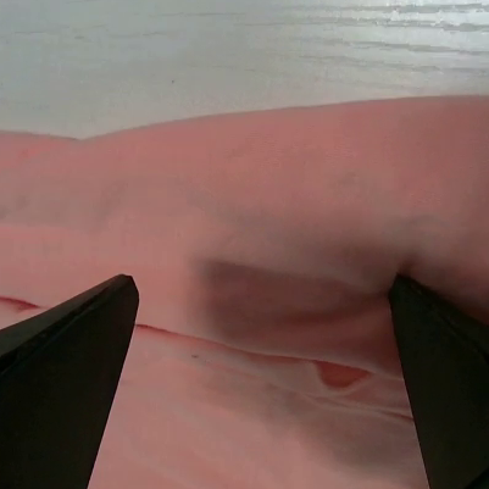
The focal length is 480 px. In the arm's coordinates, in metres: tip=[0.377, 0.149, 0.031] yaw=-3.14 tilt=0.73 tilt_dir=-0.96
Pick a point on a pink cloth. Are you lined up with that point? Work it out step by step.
Pink cloth: pixel (381, 178)
Going straight down, the gripper lands at: (274, 279)
Offset right in the picture ≈ 0.033 m
Offset up in the picture ≈ 0.037 m
Picture right, in the arm's axes = (cos(yaw), sin(yaw)) = (cos(-3.14), sin(-3.14)) = (-1.000, -0.002)
Picture up, in the arm's axes = (-sin(yaw), cos(yaw)) = (0.002, -1.000)
Move = offset right × picture right + offset up × picture up = 0.033 × (-1.000, -0.002) + 0.037 × (0.002, -1.000) = (-0.033, -0.037) m
Target = tip + move = (0.377, 0.149) + (-0.033, -0.037) = (0.344, 0.112) m
Distance to move = √((-0.033)² + (-0.037)²) = 0.050 m
Lined up (within 0.02 m)? 0.050 ≥ 0.02, so no
